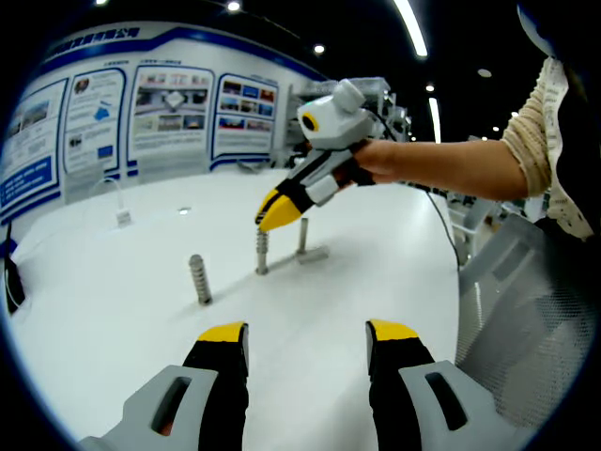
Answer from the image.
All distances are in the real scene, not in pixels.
<question>How far is the point at (436, 93) from the point at (354, 389)?</question>
<answer>about 509.0 centimetres</answer>
<question>How far is the point at (283, 315) from the point at (245, 292)?</question>
<answer>about 5.4 centimetres</answer>
<question>How far is the point at (295, 328) from the point at (177, 80)?</question>
<answer>about 237.3 centimetres</answer>
<question>Which of the point at (295, 328) or the point at (260, 191) is the shorter distance from the camera?</question>
<answer>the point at (295, 328)</answer>
<question>What's the camera depth reading for the point at (354, 389)?</question>
<answer>about 11.7 centimetres</answer>
